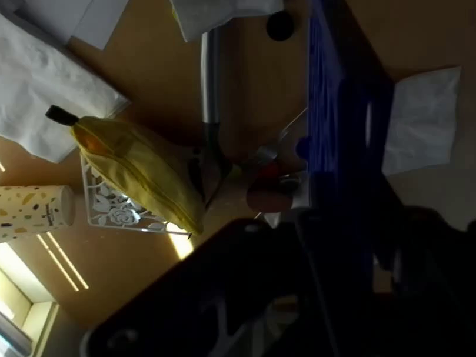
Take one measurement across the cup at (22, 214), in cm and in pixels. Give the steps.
Real size: about 7.0 cm
Endpoints: (22, 186), (22, 236)
Size in pixels = 236 - 186 = 50 px
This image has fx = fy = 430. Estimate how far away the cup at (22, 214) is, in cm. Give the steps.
Distance = focal length * real size / size in pixels = 430 * 7.0 / 50 = 60.2 cm
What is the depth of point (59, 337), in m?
0.880
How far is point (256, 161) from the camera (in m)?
0.620
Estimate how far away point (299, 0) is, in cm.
46.9
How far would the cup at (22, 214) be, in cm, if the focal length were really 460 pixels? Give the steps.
Distance = focal length * real size / size in pixels = 460 * 7.0 / 50 = 64.4 cm
